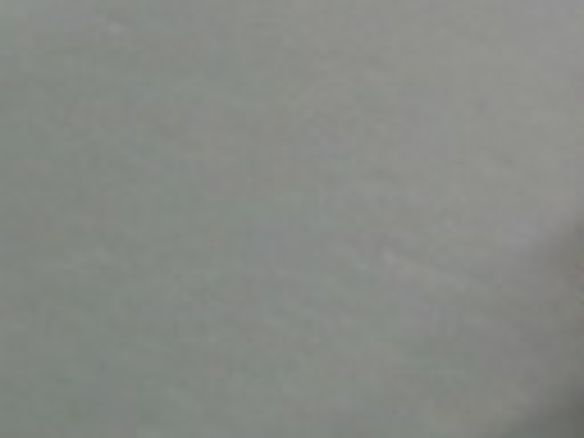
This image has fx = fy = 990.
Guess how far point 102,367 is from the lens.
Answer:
3.9 in
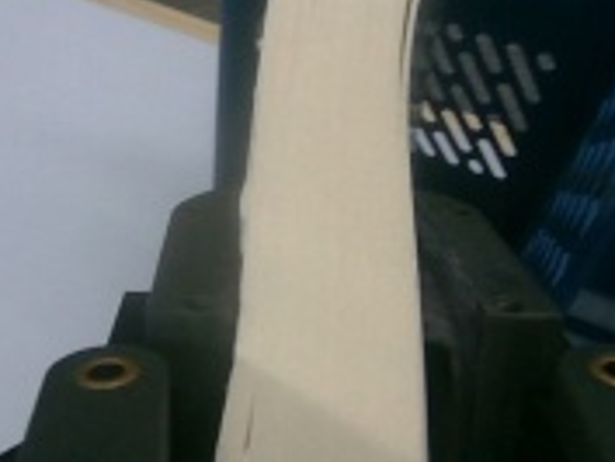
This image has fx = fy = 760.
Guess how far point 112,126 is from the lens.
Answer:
16.1 in
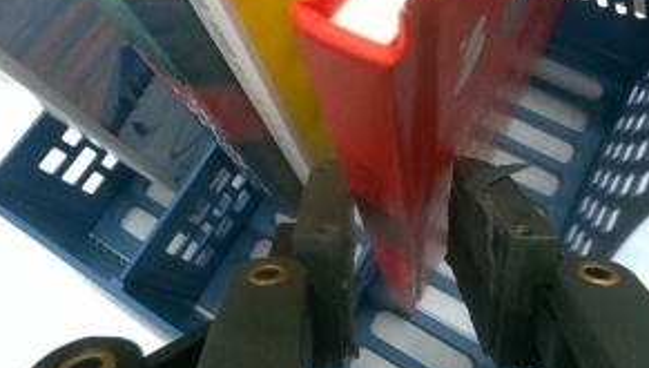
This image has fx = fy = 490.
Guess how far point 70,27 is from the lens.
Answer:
7.0 in
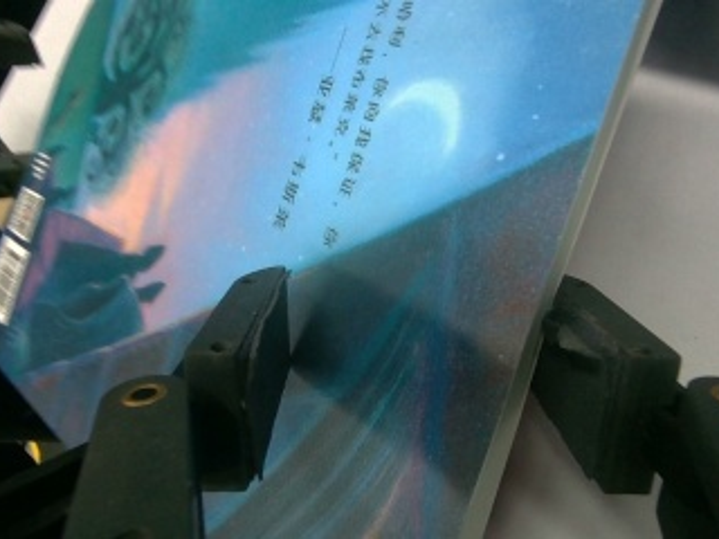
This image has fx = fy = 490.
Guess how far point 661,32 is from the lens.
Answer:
5.4 in
